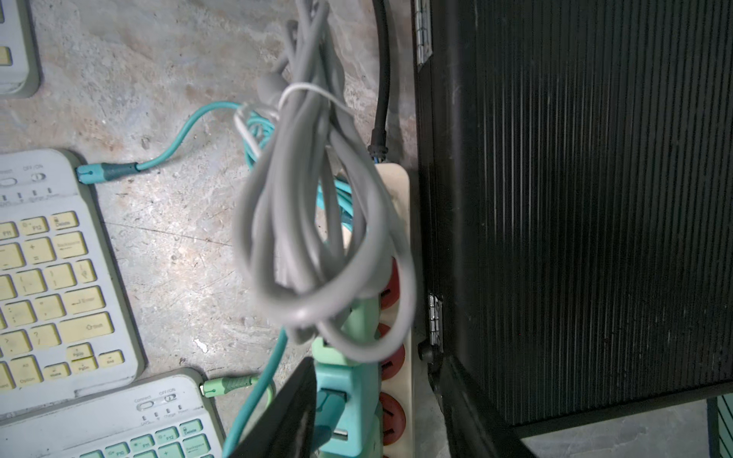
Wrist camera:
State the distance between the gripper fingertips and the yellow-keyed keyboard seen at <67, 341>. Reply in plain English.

Something like 21.6 centimetres.

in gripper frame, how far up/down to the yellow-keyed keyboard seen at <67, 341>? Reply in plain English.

Shift 5.1 centimetres down.

